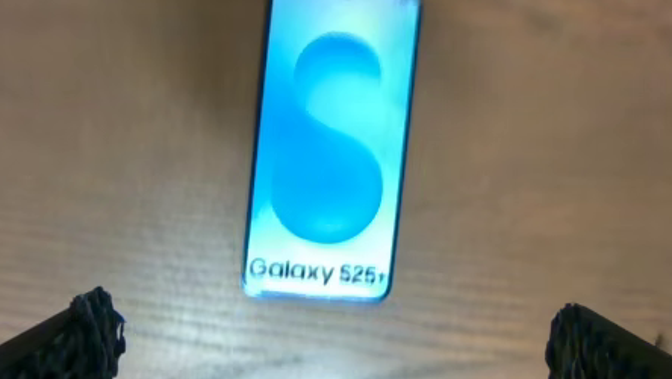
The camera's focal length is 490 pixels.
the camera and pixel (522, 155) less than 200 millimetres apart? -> no
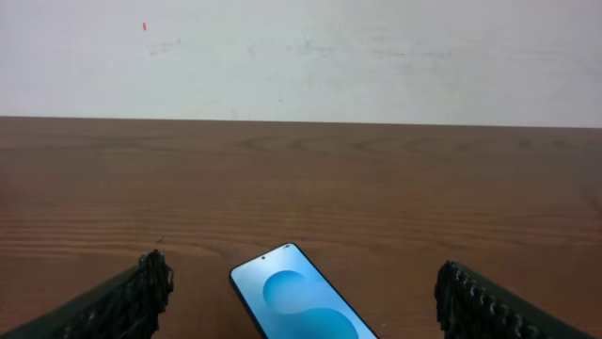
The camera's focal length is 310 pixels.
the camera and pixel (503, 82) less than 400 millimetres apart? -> no
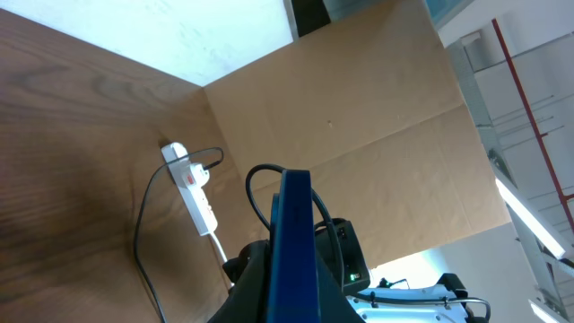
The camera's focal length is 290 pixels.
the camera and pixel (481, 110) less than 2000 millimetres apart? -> no
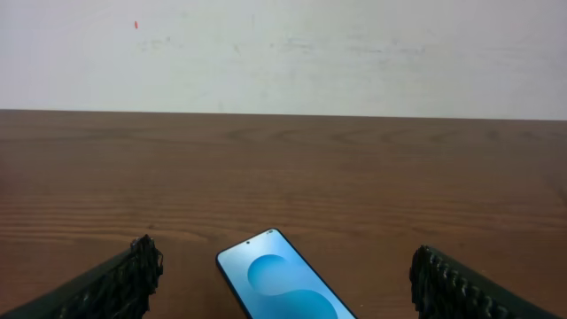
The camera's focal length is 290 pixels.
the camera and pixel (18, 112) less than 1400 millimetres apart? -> yes
